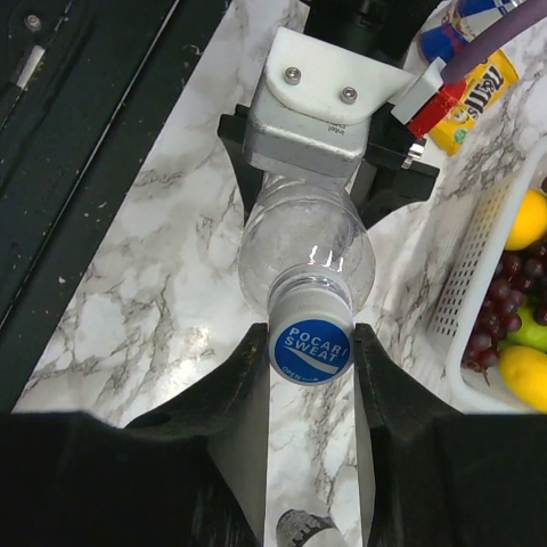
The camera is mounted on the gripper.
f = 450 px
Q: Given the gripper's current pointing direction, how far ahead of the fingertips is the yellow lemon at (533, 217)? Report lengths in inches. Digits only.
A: 9.9
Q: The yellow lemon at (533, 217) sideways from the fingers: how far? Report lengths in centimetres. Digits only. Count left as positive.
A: -21.0
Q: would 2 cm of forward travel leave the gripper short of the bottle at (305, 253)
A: Yes
